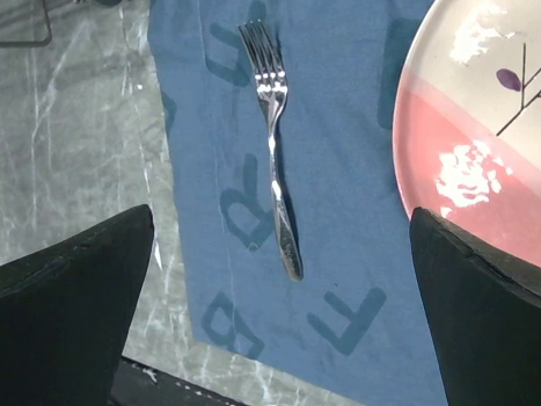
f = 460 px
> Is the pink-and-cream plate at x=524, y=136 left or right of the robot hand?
Right.
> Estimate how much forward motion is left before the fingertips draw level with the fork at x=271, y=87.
13.1 cm.
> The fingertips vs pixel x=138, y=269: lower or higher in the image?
Higher.
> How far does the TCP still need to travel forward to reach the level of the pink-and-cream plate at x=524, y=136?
6.1 cm.
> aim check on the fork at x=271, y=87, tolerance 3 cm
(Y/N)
N.
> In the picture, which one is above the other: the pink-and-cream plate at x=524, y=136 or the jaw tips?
The pink-and-cream plate at x=524, y=136.
